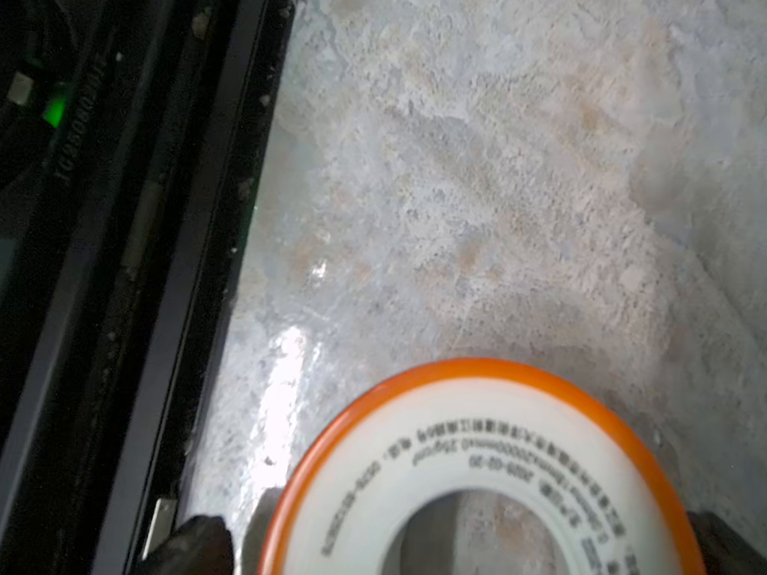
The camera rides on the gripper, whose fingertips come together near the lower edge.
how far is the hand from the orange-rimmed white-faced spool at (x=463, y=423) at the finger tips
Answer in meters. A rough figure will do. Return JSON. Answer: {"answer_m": 0.03}
